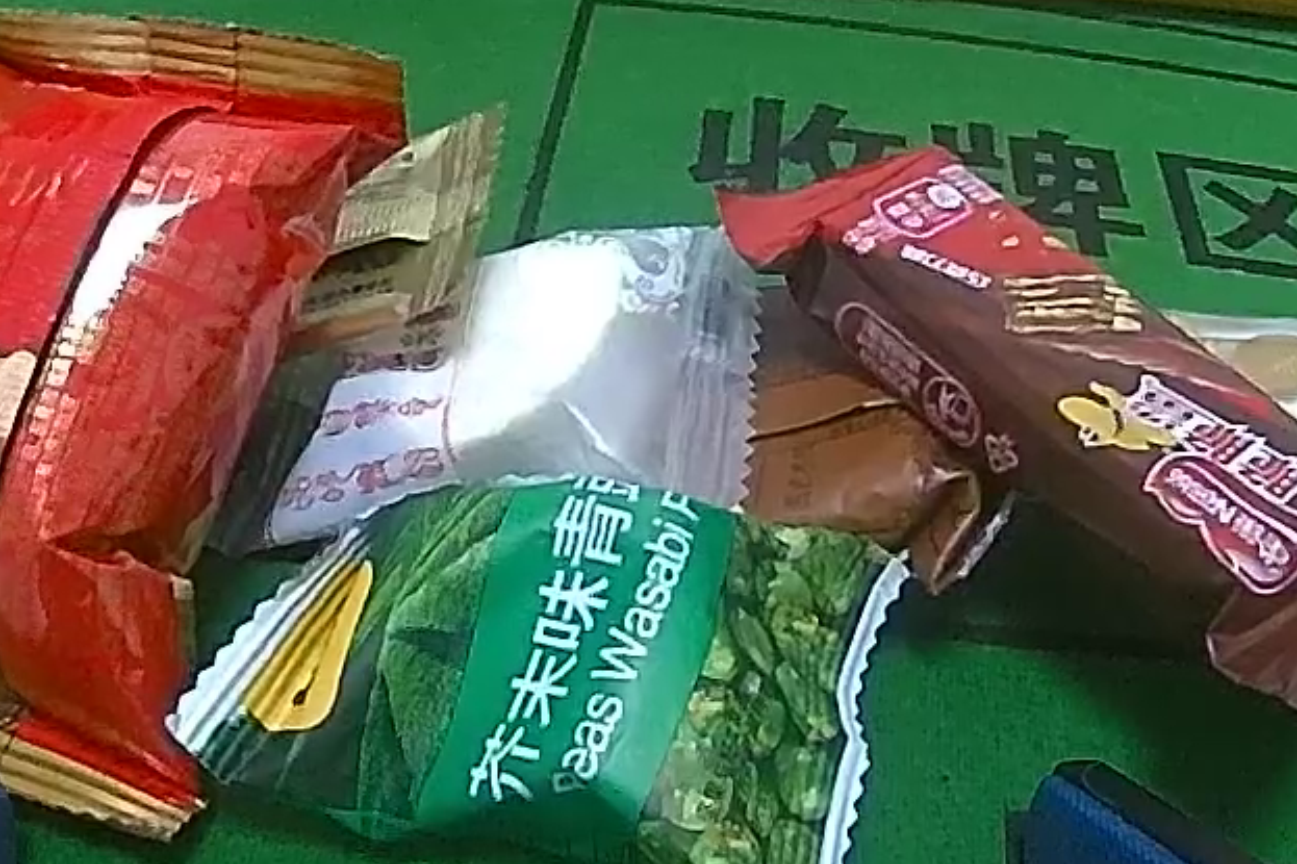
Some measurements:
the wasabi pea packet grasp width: 36 mm
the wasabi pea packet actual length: 60 mm
